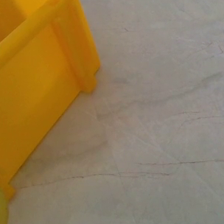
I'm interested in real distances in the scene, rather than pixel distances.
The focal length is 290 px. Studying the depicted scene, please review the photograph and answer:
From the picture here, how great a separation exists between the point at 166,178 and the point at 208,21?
14.7 cm

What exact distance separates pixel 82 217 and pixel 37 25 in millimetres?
106

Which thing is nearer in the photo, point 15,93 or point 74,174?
point 15,93

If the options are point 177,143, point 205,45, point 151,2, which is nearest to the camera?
point 177,143

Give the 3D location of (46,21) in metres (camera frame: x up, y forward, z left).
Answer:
(0.048, 0.155, 0.035)

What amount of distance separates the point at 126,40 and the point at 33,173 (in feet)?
0.425

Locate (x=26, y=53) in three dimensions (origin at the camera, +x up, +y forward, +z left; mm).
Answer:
(31, 157, 45)

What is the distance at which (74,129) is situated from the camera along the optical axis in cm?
20.3

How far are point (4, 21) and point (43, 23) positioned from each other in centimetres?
10.5

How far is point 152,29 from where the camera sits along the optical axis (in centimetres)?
24.9

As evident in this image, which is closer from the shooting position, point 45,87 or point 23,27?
point 23,27

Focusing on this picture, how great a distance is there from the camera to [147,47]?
23.7 centimetres

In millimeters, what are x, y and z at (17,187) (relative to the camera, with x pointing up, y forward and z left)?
(-46, 186, 57)

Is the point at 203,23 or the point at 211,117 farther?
the point at 203,23

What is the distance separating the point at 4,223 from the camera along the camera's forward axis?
0.329ft

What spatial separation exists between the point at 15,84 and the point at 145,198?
0.095 m

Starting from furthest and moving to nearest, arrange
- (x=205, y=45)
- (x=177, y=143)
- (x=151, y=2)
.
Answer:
(x=151, y=2) → (x=205, y=45) → (x=177, y=143)

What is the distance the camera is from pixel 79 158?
189 millimetres

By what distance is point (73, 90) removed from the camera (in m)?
0.210

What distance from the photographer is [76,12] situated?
0.564ft

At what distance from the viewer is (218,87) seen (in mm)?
198

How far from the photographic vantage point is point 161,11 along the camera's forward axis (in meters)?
0.262

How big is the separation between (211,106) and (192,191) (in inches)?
2.37
